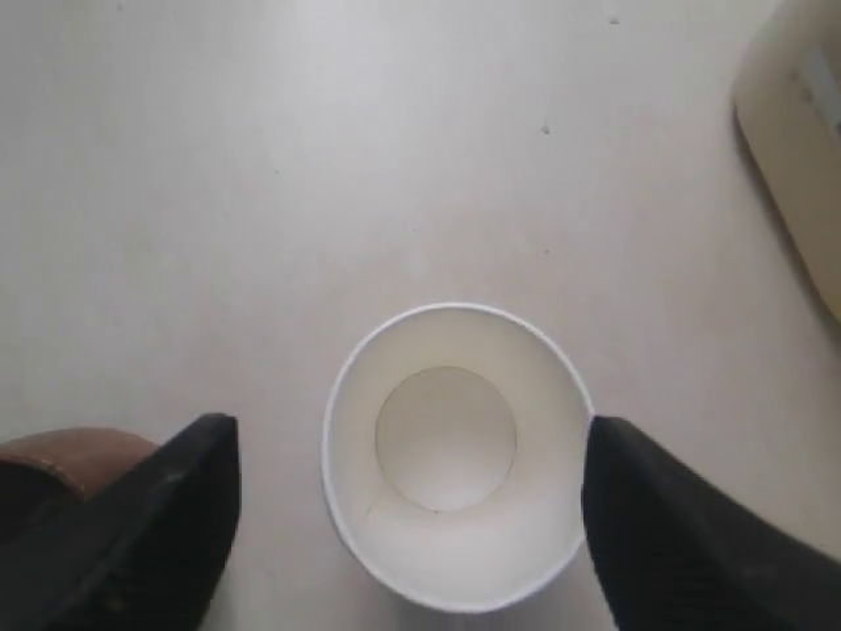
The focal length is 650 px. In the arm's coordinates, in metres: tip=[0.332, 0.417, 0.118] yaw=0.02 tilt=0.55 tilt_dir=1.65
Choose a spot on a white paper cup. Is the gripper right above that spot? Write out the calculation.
White paper cup: pixel (456, 420)
Spot straight below the gripper: (422, 436)
Error right in the picture ≈ 0.013 m
Error up in the picture ≈ 0.006 m
Picture right, in the arm's axes = (cos(yaw), sin(yaw)) = (cos(0.02), sin(0.02)) = (1.000, 0.020)
Picture up, in the arm's axes = (-sin(yaw), cos(yaw)) = (-0.020, 1.000)
Move = error right · picture right + error up · picture up = 0.013 · (1.000, 0.020) + 0.006 · (-0.020, 1.000) = (0.013, 0.006) m
Target = tip + move = (0.332, 0.417) + (0.013, 0.006) = (0.345, 0.423) m
Length of the move = √(0.013² + 0.006²) = 0.014 m
Lined up (within 0.02 m)? 0.014 < 0.02, so yes
